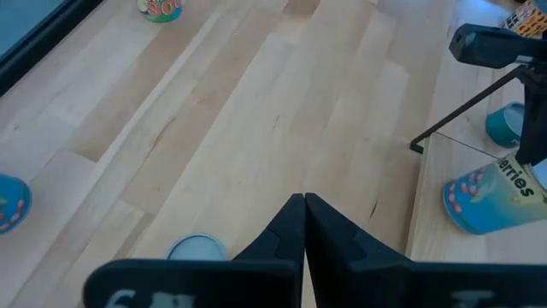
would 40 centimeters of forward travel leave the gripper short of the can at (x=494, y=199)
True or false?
False.

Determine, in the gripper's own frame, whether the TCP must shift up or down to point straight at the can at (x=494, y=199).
down

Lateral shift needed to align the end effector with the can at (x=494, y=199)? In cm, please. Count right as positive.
20.8

